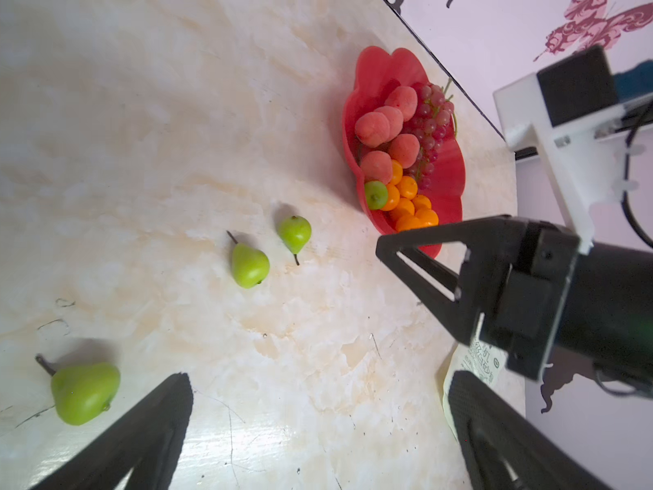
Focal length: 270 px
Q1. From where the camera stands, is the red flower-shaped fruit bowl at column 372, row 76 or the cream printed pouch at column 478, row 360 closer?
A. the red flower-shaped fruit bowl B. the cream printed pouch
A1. A

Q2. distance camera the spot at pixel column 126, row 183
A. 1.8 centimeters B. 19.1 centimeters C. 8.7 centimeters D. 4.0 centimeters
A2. B

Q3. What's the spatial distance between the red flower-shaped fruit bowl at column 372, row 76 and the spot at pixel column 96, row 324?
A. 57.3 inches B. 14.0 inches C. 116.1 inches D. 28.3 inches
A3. B

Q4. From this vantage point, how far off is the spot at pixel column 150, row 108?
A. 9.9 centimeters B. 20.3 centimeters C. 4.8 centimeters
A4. B

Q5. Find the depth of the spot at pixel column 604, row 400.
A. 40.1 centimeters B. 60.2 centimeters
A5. B

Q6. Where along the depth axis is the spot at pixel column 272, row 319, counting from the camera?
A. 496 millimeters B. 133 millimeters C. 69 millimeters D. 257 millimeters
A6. D

